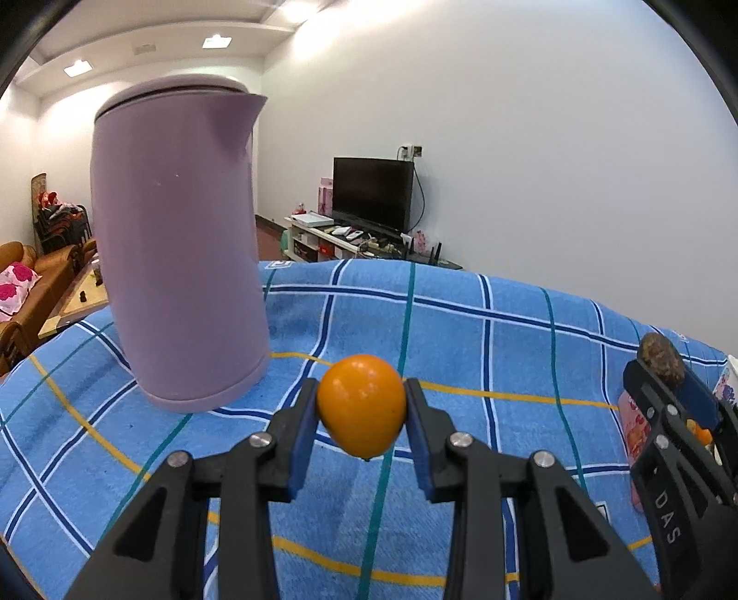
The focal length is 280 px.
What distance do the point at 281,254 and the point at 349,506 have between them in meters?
2.833

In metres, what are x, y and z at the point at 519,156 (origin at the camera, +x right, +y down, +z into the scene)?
(0.764, -0.770, 1.051)

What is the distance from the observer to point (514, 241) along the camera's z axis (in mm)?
1221

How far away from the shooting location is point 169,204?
0.397 ft

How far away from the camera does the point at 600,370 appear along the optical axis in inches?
8.77

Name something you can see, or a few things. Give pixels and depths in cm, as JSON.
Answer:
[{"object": "small orange fruit", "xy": [361, 409], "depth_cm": 9.4}, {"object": "cloth", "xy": [485, 333], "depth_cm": 25.0}, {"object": "tall lilac kettle", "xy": [180, 240], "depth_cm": 13.4}]

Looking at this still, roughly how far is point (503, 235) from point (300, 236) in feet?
5.191

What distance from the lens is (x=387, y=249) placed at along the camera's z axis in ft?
5.050

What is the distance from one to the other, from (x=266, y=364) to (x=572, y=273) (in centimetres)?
133.6

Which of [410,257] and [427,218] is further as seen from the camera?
[427,218]

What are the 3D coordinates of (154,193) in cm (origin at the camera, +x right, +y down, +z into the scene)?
(-11.3, -6.7, 11.3)

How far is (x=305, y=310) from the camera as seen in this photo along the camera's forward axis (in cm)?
27.9

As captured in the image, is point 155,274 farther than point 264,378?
No

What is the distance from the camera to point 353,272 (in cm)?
28.9

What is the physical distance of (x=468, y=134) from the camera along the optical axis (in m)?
1.211

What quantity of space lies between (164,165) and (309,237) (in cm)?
209.1

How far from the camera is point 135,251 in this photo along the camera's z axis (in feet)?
0.405

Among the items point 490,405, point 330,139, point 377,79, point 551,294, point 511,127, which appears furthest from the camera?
point 330,139
